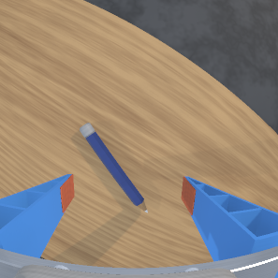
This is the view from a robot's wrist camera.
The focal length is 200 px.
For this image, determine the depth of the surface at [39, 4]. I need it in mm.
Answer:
approx. 135 mm
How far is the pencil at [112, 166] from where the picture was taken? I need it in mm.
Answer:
approx. 150 mm
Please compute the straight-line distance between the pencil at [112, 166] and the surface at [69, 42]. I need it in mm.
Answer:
approx. 108 mm
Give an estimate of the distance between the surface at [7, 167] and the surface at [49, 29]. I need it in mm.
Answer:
approx. 131 mm
